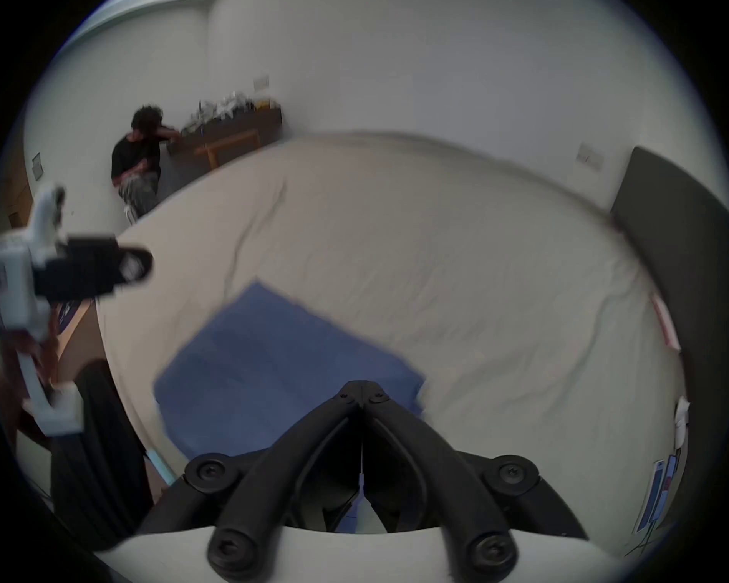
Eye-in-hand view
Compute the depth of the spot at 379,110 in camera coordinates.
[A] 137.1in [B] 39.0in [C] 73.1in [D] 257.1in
B
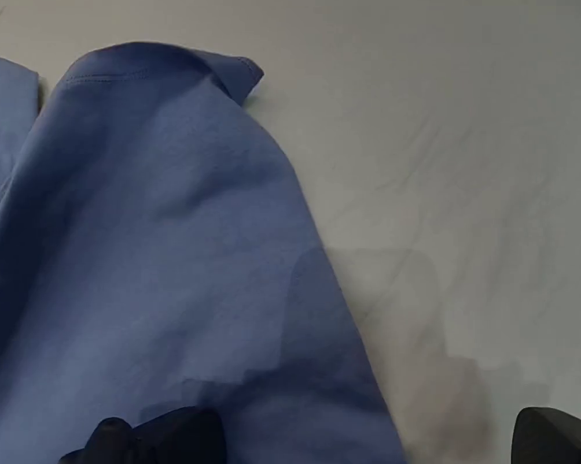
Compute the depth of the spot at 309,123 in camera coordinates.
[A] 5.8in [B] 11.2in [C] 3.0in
A
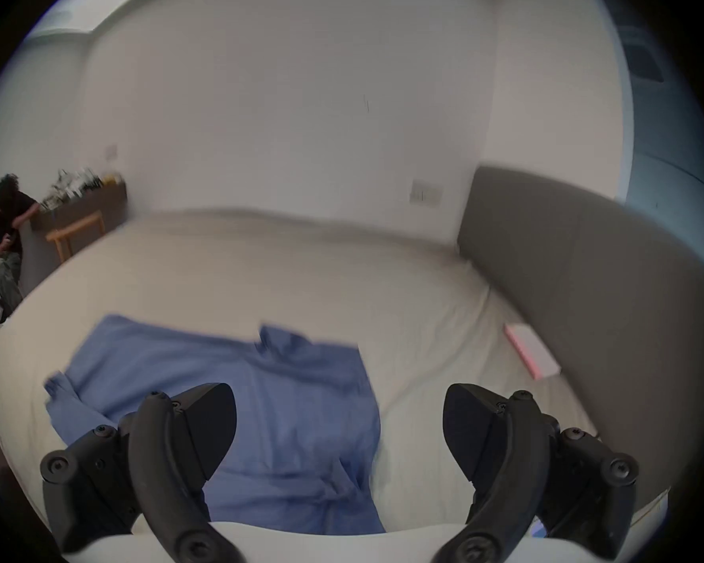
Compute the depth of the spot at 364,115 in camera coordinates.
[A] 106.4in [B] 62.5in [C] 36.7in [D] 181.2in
C
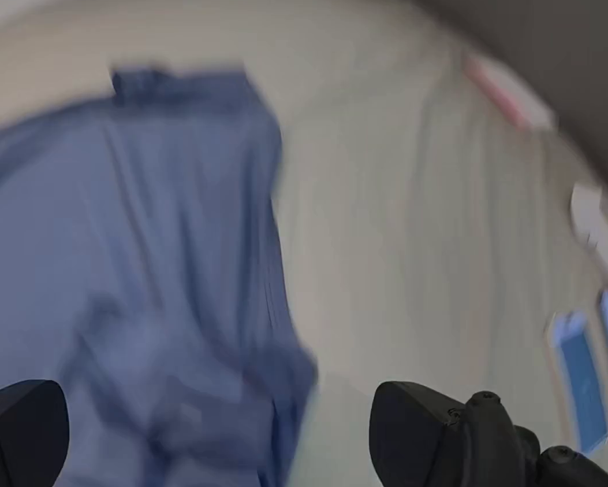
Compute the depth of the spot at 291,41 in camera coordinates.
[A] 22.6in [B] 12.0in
A
